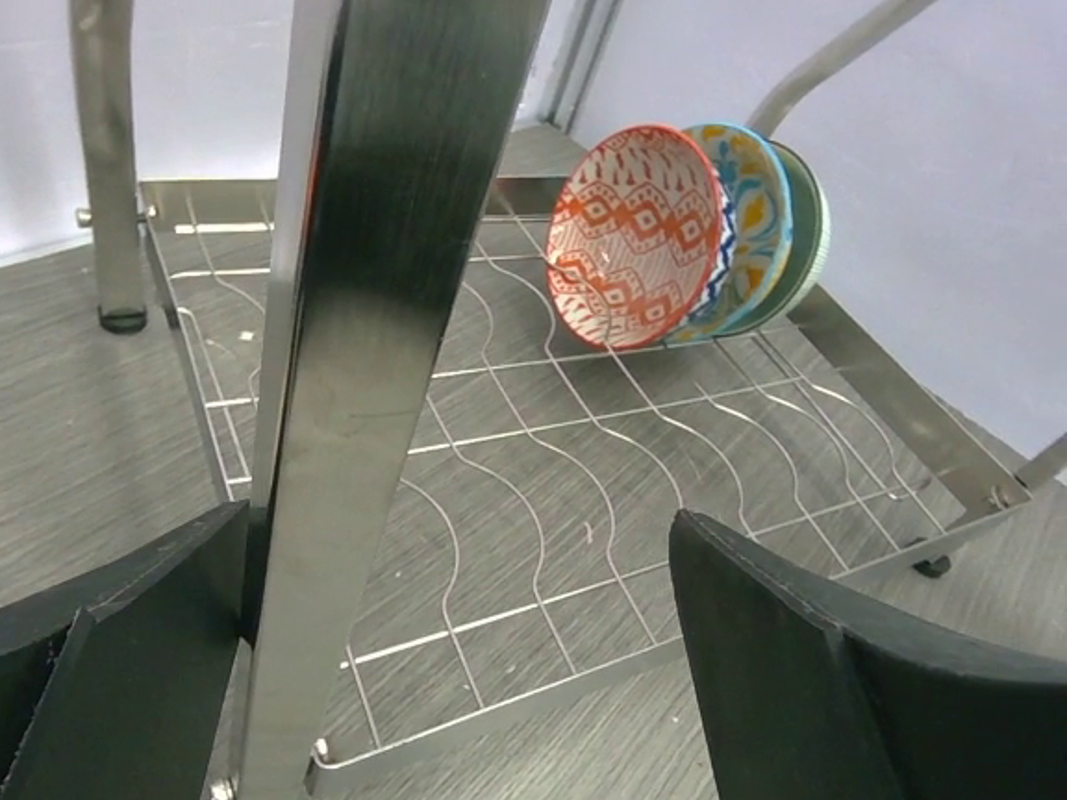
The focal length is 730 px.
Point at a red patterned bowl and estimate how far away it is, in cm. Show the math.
Position in the image: (636, 219)
Opposite edges: (609, 346), (660, 126)
Apparent size = √((660 − 609)² + (346 − 126)²) = 226 px
Actual size ≈ 11.5 cm
Depth = focal length × actual size / apparent size = 730 × 11.5 / 226 = 37.1 cm
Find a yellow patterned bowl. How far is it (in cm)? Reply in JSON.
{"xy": [753, 173], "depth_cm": 37.2}
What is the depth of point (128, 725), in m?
0.094
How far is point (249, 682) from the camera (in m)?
0.139
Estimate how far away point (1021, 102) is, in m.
0.487
